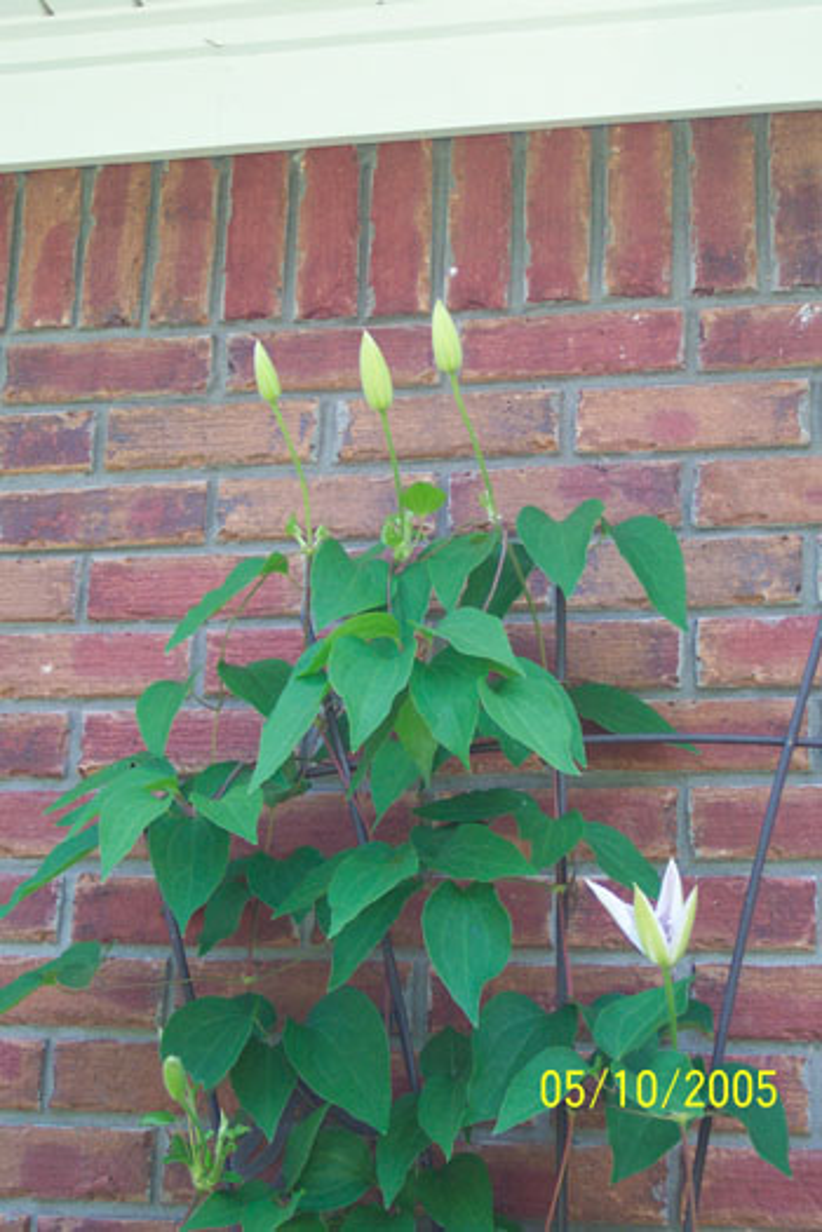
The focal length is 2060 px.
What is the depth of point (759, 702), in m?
1.856
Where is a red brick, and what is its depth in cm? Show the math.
Location: (694, 416)
Endpoints: (578, 423), (804, 411)
Apparent span = √((804 - 578)² + (423 - 411)²) = 226 px
True span ≈ 21.1 cm
Distance from the camera = focal length × true span / apparent span = 2060 × 21.1 / 226 = 192.3 cm
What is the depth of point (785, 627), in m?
1.869
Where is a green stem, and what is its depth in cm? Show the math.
Location: (475, 447)
Endpoints: (452, 374), (499, 519)
Apparent span = √((499 - 452)² + (519 - 374)²) = 152 px
True span ≈ 11.8 cm
Distance from the camera = focal length × true span / apparent span = 2060 × 11.8 / 152 = 159.9 cm
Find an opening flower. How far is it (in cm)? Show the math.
Location: (654, 921)
Endpoints: (585, 878), (689, 939)
Apparent span = √((689 - 585)² + (939 - 878)²) = 121 px
True span ≈ 8.5 cm
Distance from the camera = focal length × true span / apparent span = 2060 × 8.5 / 121 = 144.7 cm
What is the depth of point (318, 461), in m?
1.994
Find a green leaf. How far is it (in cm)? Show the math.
Location: (466, 939)
Endpoints: (463, 890), (475, 1024)
Apparent span = √((475 - 463)² + (1024 - 890)²) = 135 px
True span ≈ 9.9 cm
Distance from the camera = focal length × true span / apparent span = 2060 × 9.9 / 135 = 151.1 cm
